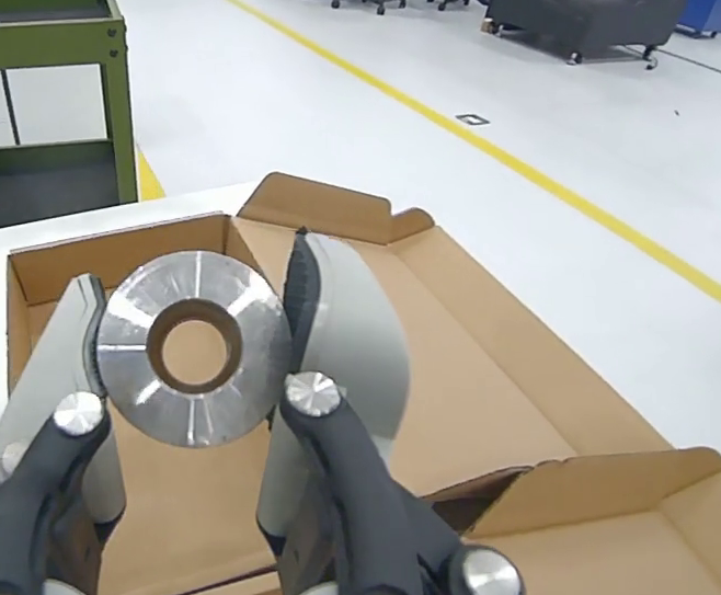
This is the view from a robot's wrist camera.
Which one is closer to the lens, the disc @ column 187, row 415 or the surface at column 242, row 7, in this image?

The disc @ column 187, row 415

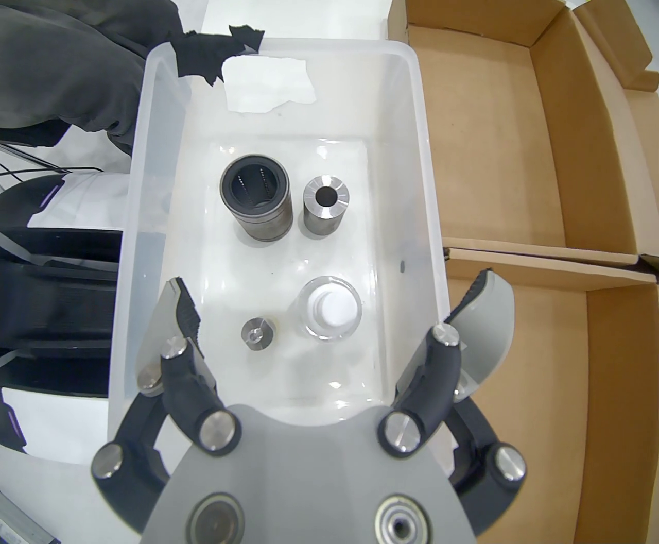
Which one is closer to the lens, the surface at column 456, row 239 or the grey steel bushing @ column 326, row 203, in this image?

The surface at column 456, row 239

